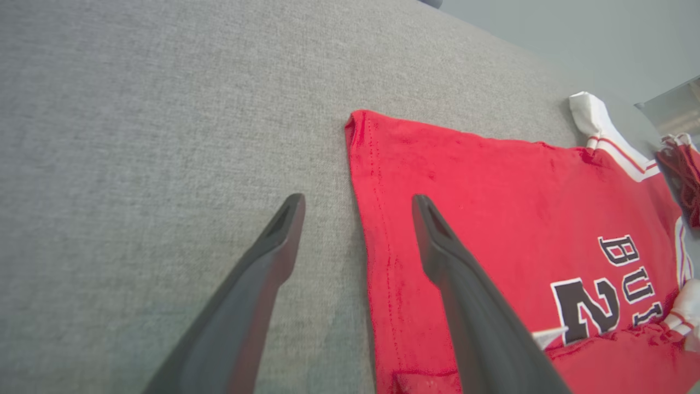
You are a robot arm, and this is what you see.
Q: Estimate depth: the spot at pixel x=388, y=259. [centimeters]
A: About 14.2 centimeters.
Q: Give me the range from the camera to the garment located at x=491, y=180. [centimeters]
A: About 19.6 centimeters.
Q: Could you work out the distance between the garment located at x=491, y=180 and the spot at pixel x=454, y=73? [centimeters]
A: About 10.7 centimeters.
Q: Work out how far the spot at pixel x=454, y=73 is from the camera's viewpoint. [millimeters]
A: About 237 millimeters.
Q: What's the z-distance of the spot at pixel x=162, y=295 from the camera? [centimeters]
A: About 10.6 centimeters.
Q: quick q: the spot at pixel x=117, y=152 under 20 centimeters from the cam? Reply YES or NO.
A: YES.
